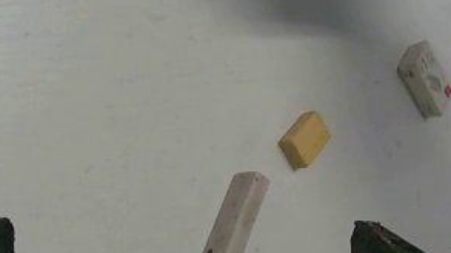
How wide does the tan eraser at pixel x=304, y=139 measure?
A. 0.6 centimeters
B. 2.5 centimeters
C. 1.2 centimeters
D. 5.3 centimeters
B. 2.5 centimeters
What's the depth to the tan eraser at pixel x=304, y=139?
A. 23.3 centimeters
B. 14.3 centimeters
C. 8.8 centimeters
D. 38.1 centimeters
D. 38.1 centimeters
